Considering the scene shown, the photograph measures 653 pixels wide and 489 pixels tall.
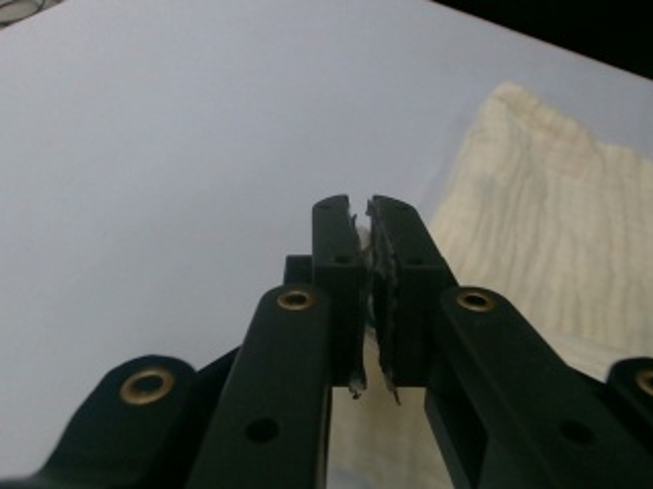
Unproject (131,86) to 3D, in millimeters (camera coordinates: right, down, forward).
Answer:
(-116, -94, 263)

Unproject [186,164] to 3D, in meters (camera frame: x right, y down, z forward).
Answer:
(-0.072, -0.041, 0.228)

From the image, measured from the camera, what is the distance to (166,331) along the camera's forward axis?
0.176 metres

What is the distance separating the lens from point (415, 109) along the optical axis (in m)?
0.253

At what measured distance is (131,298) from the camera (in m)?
0.184

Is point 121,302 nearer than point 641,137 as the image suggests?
Yes

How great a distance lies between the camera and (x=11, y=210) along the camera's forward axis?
21.0 centimetres

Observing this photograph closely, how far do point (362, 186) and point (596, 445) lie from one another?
0.590 feet

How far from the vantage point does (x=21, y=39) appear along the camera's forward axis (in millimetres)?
290

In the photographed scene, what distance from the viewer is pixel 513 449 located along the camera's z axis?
0.162 feet

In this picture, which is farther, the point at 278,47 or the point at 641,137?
the point at 278,47

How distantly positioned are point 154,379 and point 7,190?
0.209m

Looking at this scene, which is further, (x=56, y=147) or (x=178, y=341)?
(x=56, y=147)

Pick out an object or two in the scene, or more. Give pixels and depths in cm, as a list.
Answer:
- cloth (600, 245): 19.5 cm

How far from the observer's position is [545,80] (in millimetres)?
272

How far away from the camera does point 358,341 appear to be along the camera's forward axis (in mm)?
86

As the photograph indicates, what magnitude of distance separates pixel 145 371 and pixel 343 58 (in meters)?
0.260

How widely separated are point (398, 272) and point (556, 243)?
0.146 meters
